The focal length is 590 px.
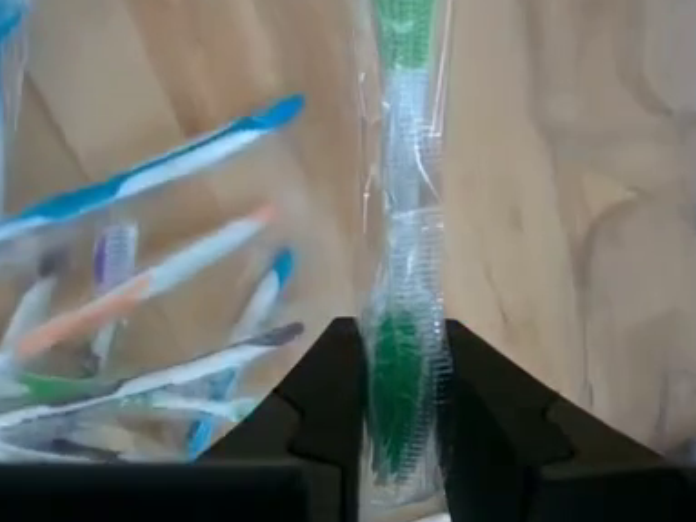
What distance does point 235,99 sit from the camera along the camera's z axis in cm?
23.8

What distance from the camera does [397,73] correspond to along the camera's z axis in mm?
104

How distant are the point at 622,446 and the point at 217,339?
22.9cm

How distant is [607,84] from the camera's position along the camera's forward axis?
278 mm

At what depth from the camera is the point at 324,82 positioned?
0.244 m

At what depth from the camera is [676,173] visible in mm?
307

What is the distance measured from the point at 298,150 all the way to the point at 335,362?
0.179 metres

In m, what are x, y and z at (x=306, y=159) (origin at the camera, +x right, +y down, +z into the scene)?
(-0.018, -0.044, 0.254)

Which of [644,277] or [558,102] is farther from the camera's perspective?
[644,277]

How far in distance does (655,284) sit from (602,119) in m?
0.106

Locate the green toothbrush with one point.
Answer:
(400, 186)

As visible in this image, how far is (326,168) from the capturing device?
258 mm

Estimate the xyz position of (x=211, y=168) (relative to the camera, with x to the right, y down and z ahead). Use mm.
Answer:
(-57, -39, 245)

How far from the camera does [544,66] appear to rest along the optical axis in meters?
0.266

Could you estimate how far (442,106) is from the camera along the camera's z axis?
0.261 metres

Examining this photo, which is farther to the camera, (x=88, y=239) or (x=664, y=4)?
(x=664, y=4)

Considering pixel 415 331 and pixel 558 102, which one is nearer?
pixel 415 331

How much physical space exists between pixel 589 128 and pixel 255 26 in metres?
0.165
